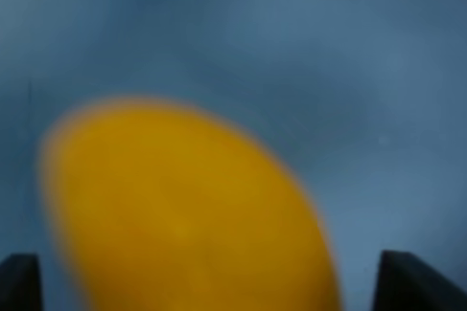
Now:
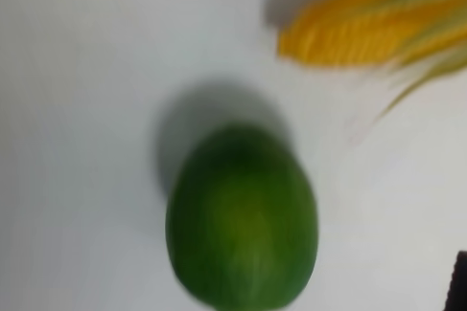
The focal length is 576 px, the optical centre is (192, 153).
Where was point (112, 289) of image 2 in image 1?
out of view
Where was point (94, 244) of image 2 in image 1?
out of view
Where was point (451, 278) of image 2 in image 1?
on the gripper
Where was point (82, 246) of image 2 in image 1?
out of view
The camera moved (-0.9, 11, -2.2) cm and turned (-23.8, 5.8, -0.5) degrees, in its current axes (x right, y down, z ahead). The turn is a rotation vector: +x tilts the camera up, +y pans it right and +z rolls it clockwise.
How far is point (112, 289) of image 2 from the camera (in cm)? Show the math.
Match in image 1: out of view, so can't triangulate
Estimated depth ~ 30.7 cm
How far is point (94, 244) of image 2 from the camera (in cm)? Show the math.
Match in image 1: out of view, so can't triangulate
Estimated depth ~ 30.1 cm
